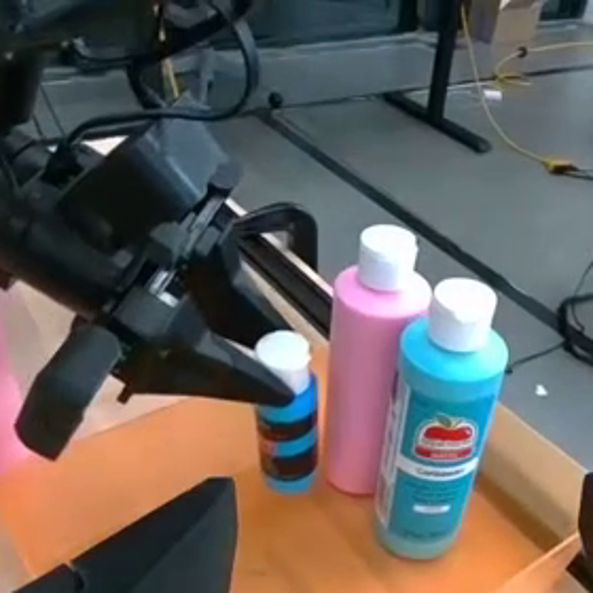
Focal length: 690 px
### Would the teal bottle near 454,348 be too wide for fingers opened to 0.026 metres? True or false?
True

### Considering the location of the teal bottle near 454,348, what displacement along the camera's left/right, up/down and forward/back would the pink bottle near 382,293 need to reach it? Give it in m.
Right: 0.030 metres, down: 0.028 metres, back: 0.033 metres

